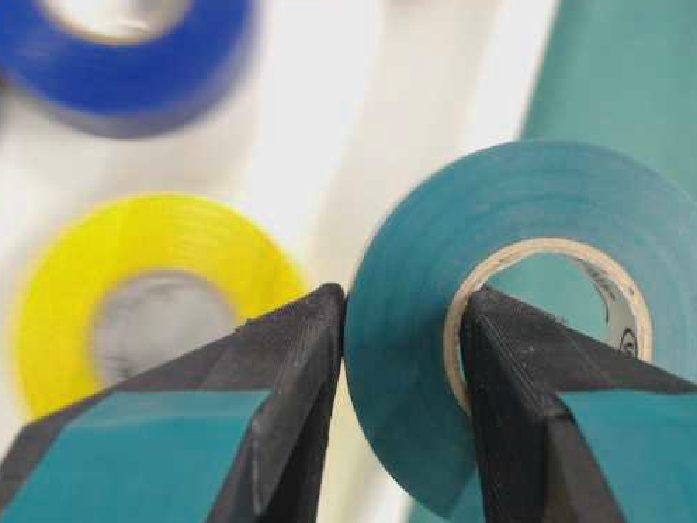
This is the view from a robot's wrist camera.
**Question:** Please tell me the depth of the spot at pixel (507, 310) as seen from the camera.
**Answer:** About 12.4 centimeters.

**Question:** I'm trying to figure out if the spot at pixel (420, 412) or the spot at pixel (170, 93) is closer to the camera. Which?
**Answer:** The spot at pixel (420, 412).

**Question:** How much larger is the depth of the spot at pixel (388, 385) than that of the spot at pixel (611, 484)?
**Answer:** About 6.2 centimeters.

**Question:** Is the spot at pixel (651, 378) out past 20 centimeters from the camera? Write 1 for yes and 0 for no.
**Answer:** 0

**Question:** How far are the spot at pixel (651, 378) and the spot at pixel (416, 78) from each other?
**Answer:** About 16.9 centimeters.

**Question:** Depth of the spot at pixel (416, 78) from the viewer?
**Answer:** About 25.7 centimeters.

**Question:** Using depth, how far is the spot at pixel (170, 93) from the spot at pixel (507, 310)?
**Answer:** About 13.7 centimeters.

